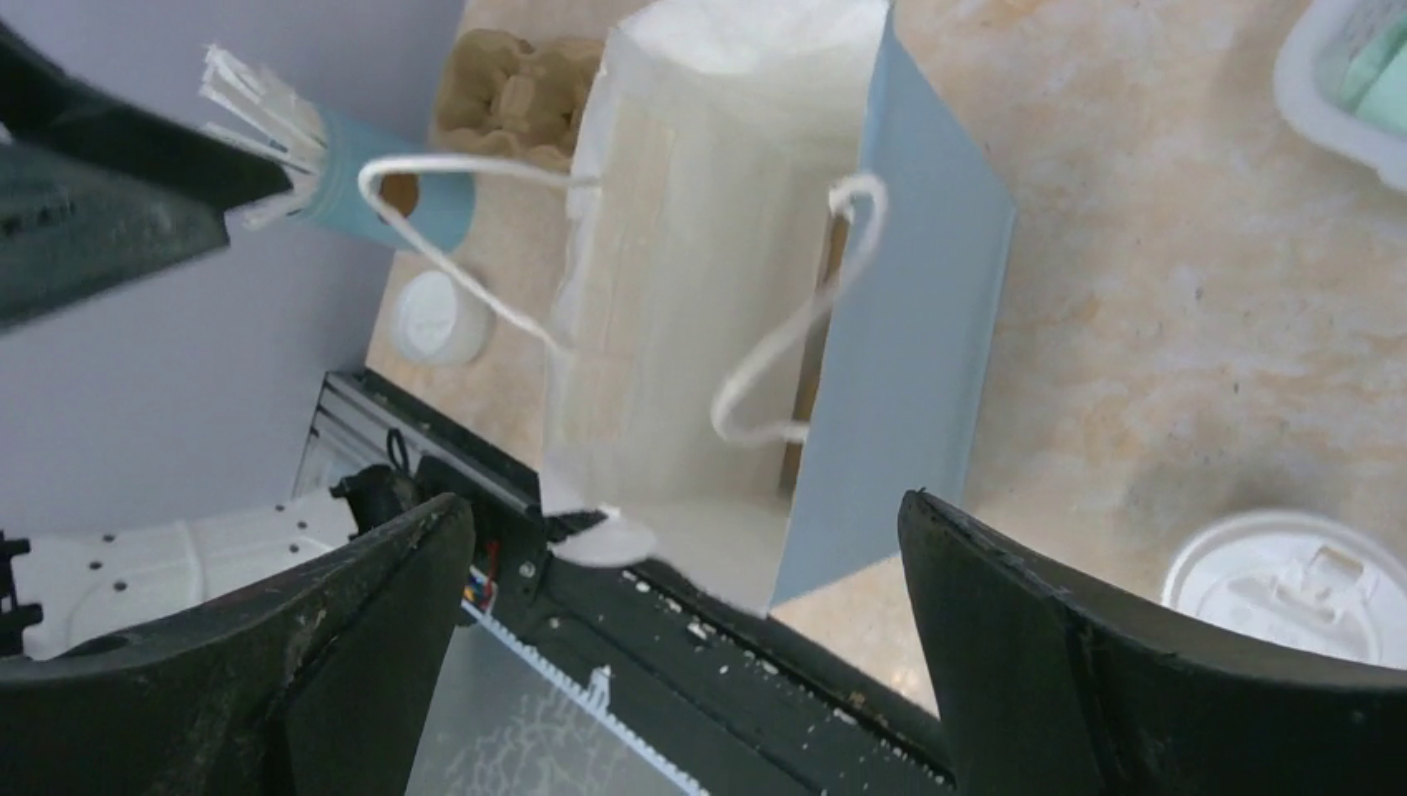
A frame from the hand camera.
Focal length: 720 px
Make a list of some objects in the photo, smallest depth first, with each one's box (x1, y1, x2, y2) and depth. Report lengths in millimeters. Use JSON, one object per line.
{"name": "round white lid", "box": [1161, 511, 1407, 668], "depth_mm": 284}
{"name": "white plastic container", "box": [1274, 0, 1407, 192], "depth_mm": 302}
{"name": "white paper gift bag", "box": [484, 0, 1014, 612], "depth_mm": 455}
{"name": "white plastic container", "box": [392, 270, 493, 366], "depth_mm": 685}
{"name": "round white lid", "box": [402, 272, 458, 355], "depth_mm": 690}
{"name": "light blue cup", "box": [294, 108, 476, 252], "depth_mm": 704}

